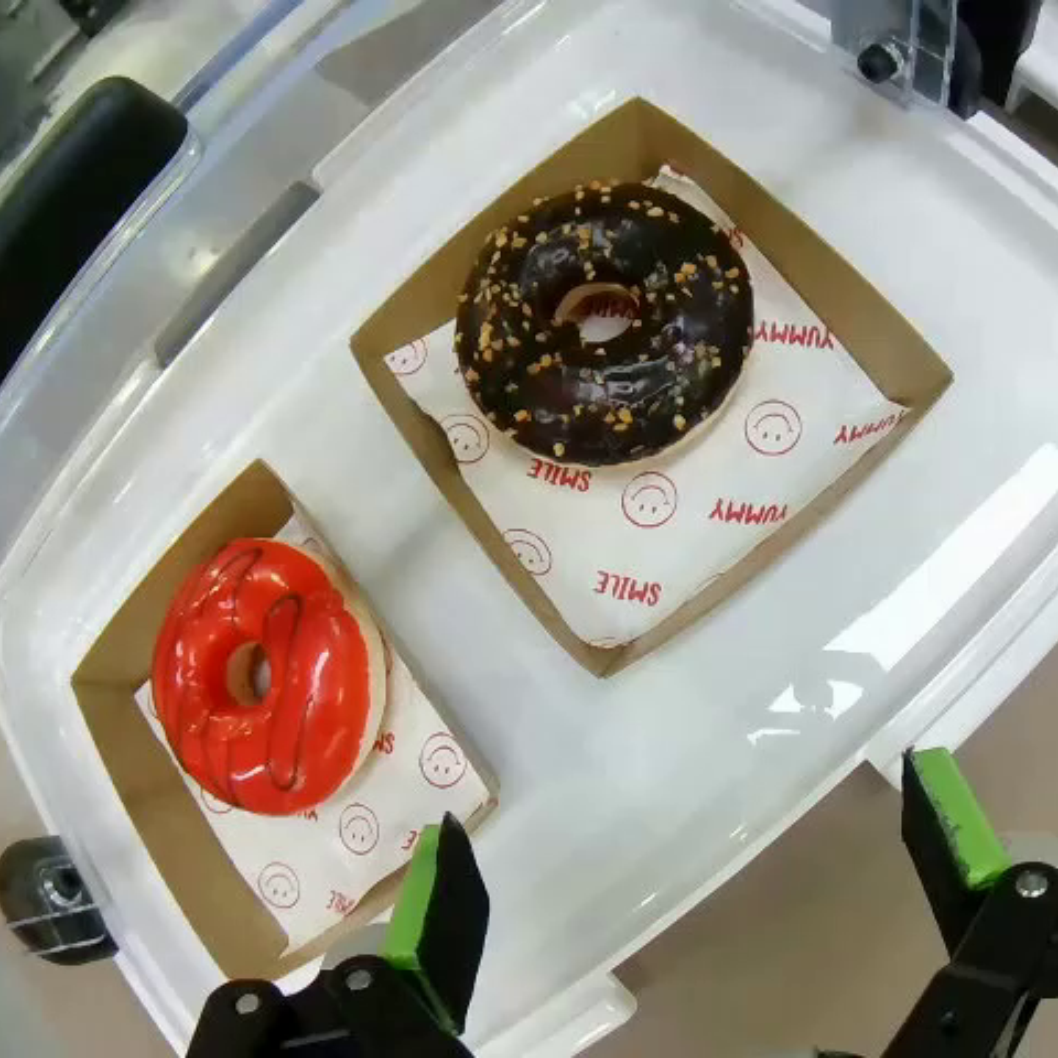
Prompt: If the red glazed donut at pixel (276, 750) and the chocolate donut at pixel (578, 402) were both pushed rightward across the camera's view, which of the chocolate donut at pixel (578, 402) or the red glazed donut at pixel (276, 750) would be in the lead? Return JSON.
Response: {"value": "the chocolate donut"}

Prompt: Suppose the camera faces due south. Is the red glazed donut at pixel (276, 750) on the east or west side of the chocolate donut at pixel (578, 402)? Return JSON.
Response: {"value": "east"}

